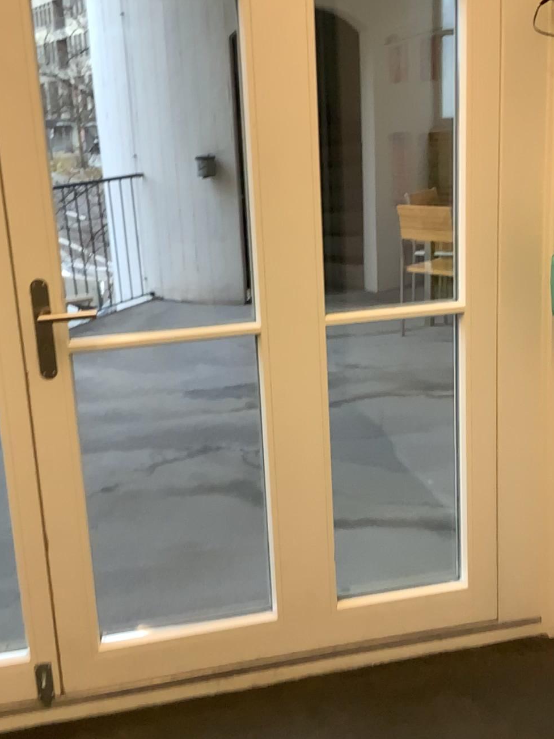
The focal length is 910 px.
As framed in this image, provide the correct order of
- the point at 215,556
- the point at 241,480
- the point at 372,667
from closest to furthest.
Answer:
the point at 372,667 → the point at 215,556 → the point at 241,480

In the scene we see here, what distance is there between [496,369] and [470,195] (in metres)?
0.46

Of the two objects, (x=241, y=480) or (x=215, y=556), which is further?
(x=241, y=480)

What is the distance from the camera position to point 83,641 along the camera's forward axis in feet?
7.45

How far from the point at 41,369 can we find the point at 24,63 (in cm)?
68

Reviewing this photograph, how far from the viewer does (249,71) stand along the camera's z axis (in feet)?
6.74

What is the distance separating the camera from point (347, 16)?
156 inches

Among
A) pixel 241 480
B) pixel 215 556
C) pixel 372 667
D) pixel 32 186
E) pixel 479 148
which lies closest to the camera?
pixel 32 186

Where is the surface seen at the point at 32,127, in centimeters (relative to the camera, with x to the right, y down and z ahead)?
(-53, -53, 196)

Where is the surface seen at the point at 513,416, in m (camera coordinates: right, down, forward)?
(0.62, 0.12, 2.39)

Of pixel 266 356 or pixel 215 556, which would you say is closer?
pixel 266 356

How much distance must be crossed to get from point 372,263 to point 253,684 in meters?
1.98

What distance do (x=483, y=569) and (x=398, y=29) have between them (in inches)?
77.0

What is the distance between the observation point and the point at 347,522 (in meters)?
3.30

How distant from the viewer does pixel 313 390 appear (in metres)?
2.24

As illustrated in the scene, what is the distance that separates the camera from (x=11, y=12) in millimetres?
1885

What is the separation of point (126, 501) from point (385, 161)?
1.65 metres

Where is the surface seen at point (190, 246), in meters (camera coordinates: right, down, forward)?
(-0.44, -0.62, 4.56)

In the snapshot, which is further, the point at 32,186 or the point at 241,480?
the point at 241,480

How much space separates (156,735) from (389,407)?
1821 mm

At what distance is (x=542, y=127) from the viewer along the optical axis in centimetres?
219

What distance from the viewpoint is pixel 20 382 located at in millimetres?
2064

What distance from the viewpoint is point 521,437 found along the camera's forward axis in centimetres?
241
